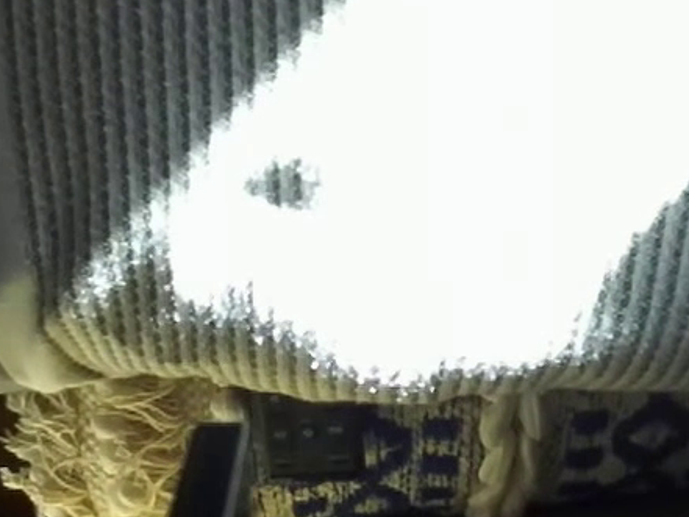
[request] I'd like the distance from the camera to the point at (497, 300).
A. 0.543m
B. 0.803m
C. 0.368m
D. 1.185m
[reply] C.
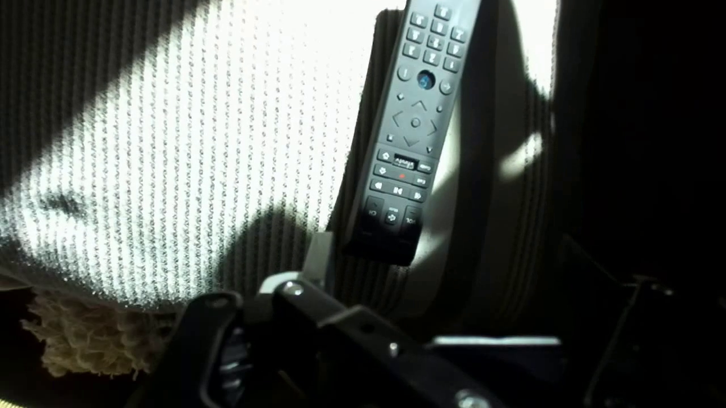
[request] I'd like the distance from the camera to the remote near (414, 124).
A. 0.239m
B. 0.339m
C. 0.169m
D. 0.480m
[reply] A.
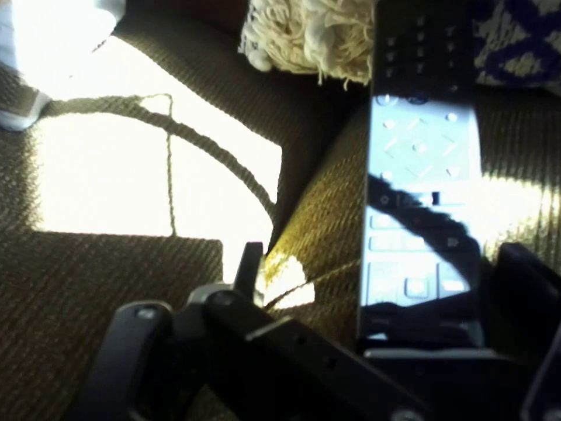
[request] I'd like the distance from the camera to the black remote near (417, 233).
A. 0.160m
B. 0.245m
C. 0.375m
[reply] A.
